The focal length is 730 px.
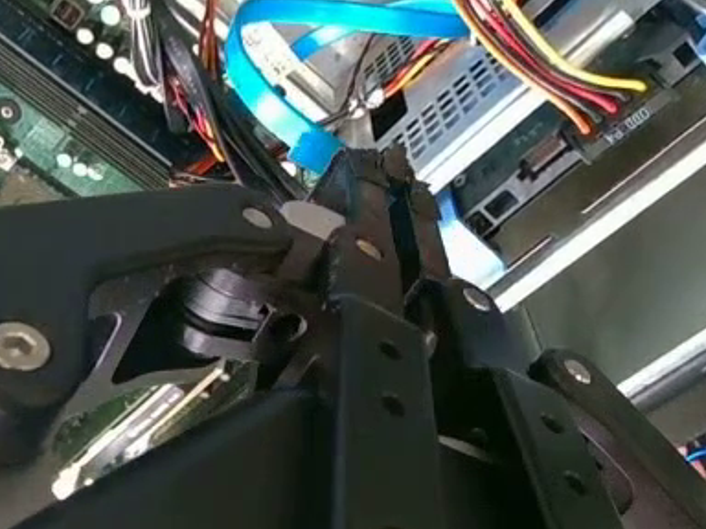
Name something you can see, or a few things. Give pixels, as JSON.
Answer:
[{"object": "flat blue disk wire", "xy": [317, 10]}]

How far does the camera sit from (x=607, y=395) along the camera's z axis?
11.6cm

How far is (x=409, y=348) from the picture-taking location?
0.094 metres

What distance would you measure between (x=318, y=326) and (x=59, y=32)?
0.246m

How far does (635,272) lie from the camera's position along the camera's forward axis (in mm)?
262

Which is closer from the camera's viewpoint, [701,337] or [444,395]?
[444,395]

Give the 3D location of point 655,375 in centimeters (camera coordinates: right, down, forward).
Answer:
(8.4, 3.1, 20.6)

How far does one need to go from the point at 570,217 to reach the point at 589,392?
8.8 cm

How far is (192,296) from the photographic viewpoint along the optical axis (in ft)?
0.350

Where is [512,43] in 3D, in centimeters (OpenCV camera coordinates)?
(3.6, -5.1, 16.7)

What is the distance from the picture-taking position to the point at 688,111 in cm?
17.7

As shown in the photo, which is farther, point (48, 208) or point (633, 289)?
point (633, 289)

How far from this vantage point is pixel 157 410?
0.319 metres

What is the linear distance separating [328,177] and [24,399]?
0.092 m

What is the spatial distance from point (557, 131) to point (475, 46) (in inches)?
2.32

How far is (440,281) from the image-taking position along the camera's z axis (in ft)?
0.418

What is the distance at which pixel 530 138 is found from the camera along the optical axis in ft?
0.621
